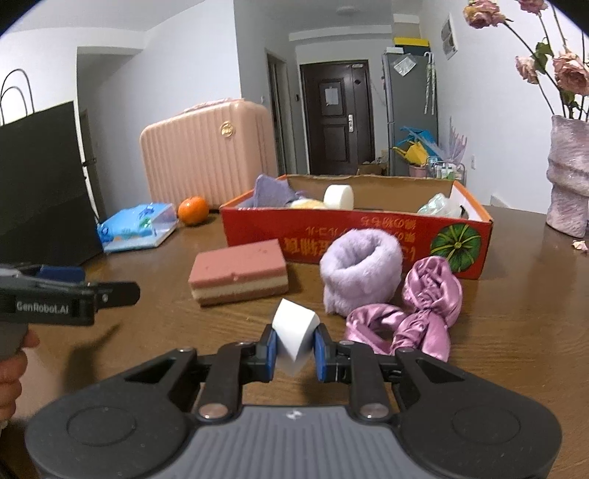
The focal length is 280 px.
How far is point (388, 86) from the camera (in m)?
2.290
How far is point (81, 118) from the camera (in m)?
2.905
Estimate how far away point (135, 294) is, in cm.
17.8
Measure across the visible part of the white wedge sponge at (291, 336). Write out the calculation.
Physical size ≈ 3.4 cm
Endpoints: (279, 369), (303, 306)
Apparent size = √((303 - 279)² + (369 - 306)²) = 67 px
